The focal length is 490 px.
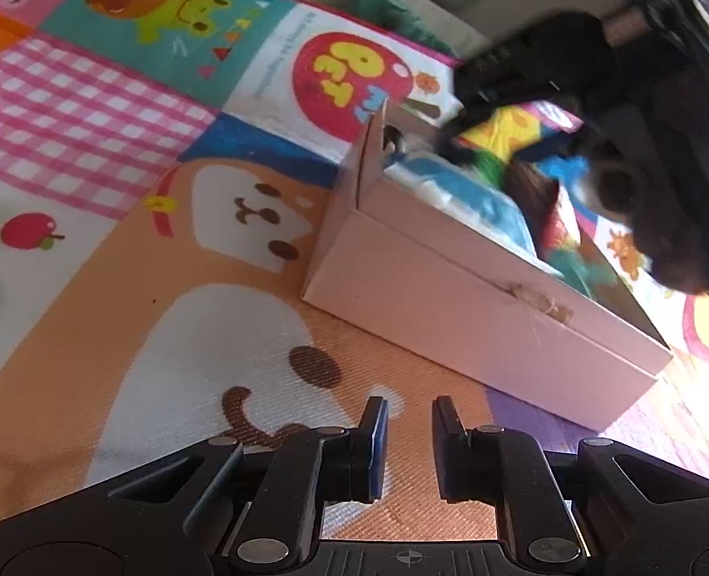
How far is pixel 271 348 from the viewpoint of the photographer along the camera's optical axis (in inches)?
7.59

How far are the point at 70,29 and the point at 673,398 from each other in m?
0.64

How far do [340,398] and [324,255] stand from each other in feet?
0.21

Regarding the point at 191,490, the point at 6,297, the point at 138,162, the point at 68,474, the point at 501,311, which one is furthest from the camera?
the point at 138,162

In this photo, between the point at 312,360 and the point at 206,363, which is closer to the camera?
the point at 206,363

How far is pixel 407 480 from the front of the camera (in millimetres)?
171

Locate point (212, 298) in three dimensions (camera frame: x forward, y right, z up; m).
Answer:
(0.200, -0.059, -0.004)

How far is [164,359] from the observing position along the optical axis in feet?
0.53

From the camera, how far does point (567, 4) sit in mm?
1119

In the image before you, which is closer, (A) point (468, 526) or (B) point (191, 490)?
(B) point (191, 490)

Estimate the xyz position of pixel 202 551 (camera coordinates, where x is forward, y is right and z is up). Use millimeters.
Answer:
(60, -22, -36)

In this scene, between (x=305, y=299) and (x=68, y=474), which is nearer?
(x=68, y=474)

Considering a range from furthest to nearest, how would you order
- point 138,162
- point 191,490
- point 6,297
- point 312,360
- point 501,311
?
1. point 138,162
2. point 501,311
3. point 312,360
4. point 6,297
5. point 191,490

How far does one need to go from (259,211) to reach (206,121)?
0.432 feet

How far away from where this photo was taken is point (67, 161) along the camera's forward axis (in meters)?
0.24

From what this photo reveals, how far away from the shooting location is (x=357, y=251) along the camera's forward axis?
0.21 metres

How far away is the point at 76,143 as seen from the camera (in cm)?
25.6

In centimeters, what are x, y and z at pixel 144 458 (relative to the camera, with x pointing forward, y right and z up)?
(12.8, -6.2, -4.9)

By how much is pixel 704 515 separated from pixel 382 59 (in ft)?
1.53

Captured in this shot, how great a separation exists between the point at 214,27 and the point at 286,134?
12.8cm

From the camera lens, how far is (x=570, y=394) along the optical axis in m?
0.25

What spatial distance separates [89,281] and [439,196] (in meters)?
0.16

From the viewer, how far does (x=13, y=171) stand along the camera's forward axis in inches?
8.28
